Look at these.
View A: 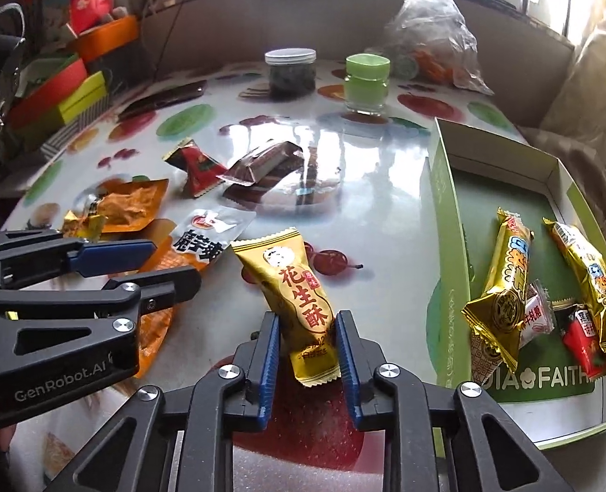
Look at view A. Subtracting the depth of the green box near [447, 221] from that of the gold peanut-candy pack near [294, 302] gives -1.2 in.
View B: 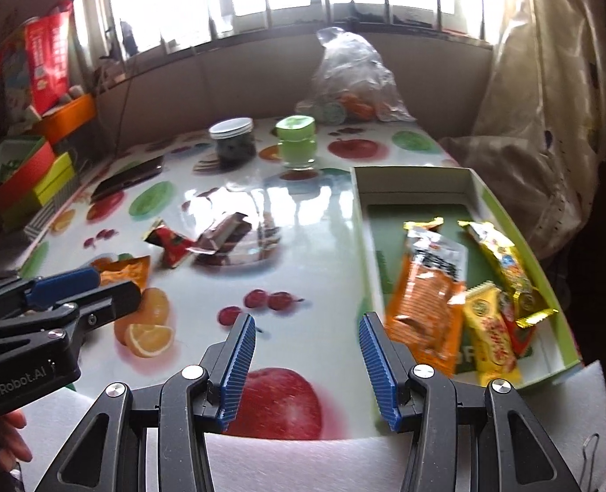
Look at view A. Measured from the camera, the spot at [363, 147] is 9.3 in away.
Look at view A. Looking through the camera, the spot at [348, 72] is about 10.7 in away.
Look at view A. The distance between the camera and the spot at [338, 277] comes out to 6.0 in.
